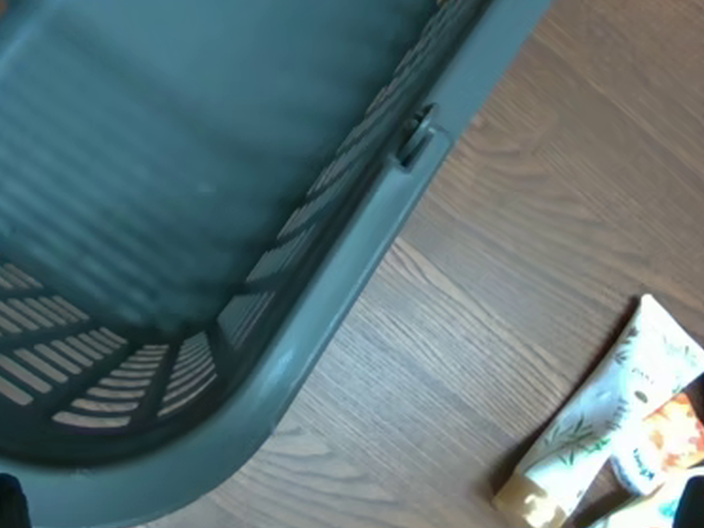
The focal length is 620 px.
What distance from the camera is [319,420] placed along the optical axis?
18.05 inches

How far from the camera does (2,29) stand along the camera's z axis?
41.3 cm

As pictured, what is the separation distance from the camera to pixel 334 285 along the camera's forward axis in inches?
7.35

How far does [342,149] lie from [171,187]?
0.404ft

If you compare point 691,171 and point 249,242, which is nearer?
point 249,242

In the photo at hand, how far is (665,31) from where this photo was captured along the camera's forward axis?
1.818 ft

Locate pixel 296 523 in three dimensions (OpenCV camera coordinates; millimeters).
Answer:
(-41, 192, 447)

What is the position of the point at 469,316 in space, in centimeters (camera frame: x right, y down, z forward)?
(9.3, 4.2, 49.0)

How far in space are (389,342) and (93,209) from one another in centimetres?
23.5

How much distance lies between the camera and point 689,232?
536 millimetres

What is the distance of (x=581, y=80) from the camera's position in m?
0.533

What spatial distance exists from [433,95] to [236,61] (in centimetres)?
28.5

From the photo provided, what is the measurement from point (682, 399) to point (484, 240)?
20.2 cm

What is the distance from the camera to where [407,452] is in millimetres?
468

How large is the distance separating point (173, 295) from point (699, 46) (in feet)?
1.644

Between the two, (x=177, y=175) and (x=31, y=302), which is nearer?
(x=31, y=302)

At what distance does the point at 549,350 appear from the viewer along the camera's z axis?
499 mm

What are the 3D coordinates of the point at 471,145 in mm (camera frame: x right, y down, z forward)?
(96, -96, 507)

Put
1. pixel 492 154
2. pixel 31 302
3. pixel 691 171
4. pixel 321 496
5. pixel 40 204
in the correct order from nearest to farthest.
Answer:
pixel 31 302 < pixel 40 204 < pixel 321 496 < pixel 492 154 < pixel 691 171

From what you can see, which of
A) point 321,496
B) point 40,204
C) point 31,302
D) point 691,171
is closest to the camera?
point 31,302

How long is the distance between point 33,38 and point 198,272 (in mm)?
197

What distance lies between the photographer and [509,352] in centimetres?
49.2
